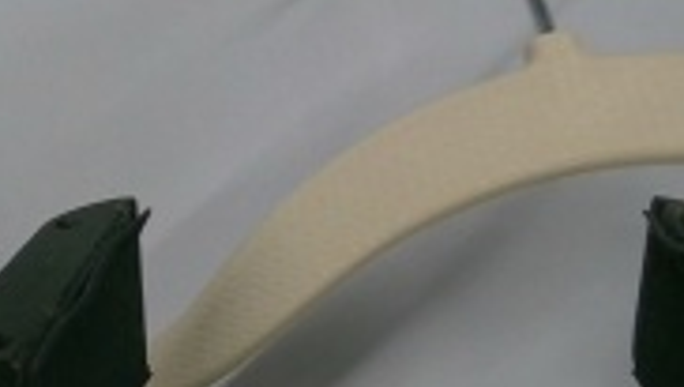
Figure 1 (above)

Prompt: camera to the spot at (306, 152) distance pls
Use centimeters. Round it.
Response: 17

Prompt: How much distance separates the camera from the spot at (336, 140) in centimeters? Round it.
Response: 17

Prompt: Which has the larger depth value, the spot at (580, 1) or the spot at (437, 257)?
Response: spot at (580, 1)

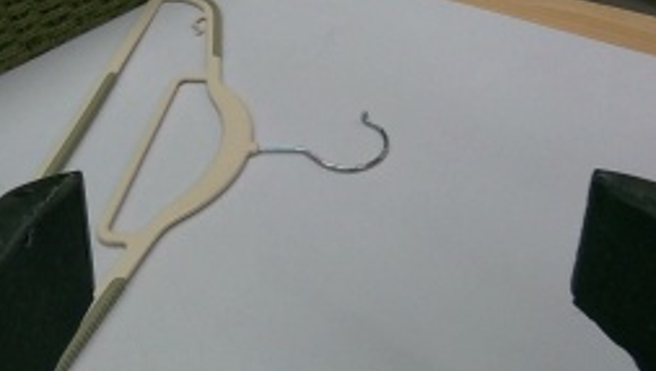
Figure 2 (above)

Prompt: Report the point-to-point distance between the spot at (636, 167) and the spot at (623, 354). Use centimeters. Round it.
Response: 12

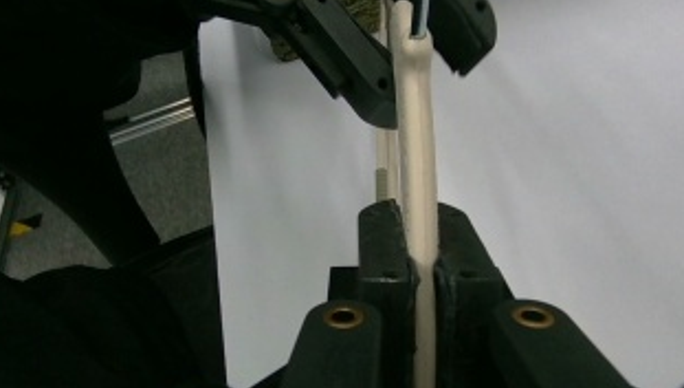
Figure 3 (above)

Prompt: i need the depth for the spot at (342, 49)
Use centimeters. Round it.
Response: 12

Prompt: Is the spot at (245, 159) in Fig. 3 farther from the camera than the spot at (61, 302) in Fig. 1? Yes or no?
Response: Yes.

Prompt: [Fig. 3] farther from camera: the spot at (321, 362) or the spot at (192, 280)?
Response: spot at (192, 280)

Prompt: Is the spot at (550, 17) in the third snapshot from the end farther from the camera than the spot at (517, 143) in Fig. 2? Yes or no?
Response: No.

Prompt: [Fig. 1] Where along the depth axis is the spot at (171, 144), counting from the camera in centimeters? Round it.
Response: 17

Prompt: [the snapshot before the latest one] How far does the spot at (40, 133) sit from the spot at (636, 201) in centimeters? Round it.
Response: 36

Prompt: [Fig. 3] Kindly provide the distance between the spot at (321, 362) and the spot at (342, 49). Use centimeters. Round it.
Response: 8

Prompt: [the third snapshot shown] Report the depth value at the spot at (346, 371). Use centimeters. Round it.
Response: 6

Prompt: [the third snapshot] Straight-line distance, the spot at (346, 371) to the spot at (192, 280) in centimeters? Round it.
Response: 32

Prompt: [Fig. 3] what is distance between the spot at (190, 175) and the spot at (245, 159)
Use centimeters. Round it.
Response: 106

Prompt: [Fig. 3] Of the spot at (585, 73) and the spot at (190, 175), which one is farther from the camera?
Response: spot at (190, 175)

